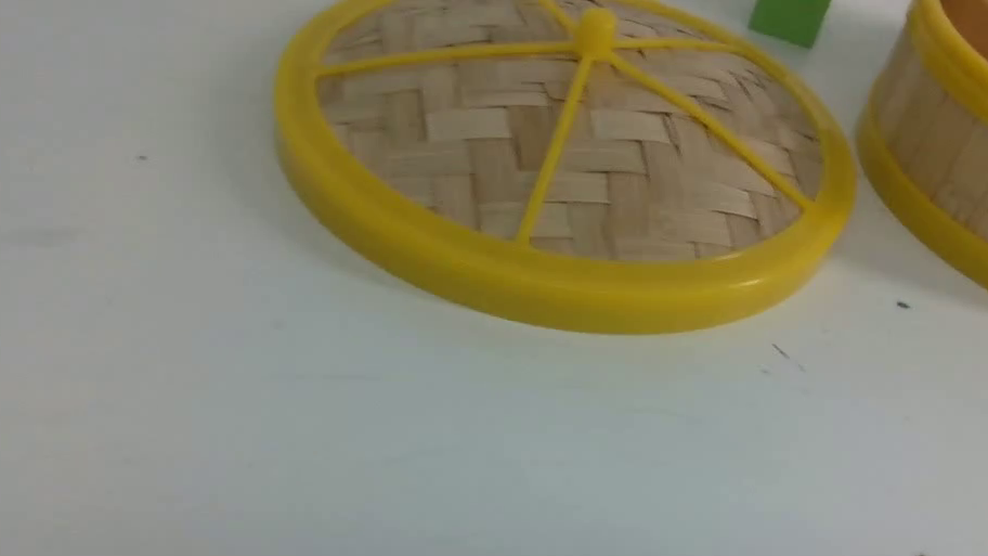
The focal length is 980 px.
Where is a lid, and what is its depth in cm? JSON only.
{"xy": [659, 175], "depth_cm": 32.4}
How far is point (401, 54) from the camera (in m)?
0.339
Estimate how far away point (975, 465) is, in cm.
29.8
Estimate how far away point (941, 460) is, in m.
0.296
